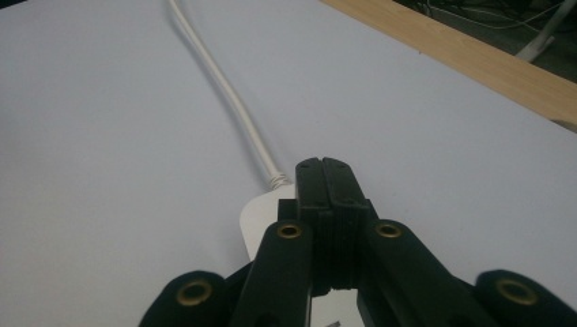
How far is the spot at (x=555, y=45) to the spot at (x=455, y=305) in cm? Return JSON.
Answer: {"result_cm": 199.8}
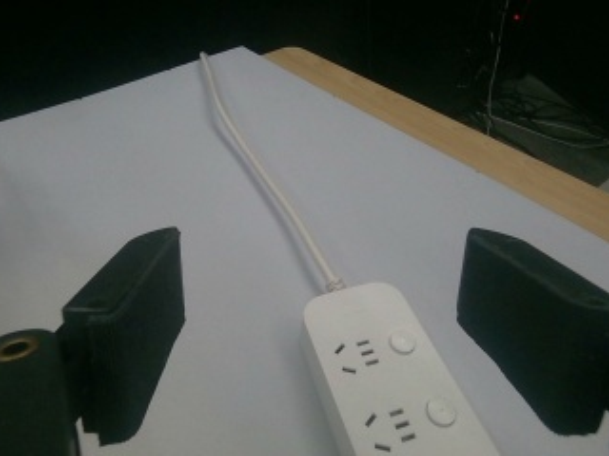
How far is the spot at (x=6, y=255) to the power strip located at (x=391, y=380) in cm? Return JSON.
Answer: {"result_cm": 30.2}
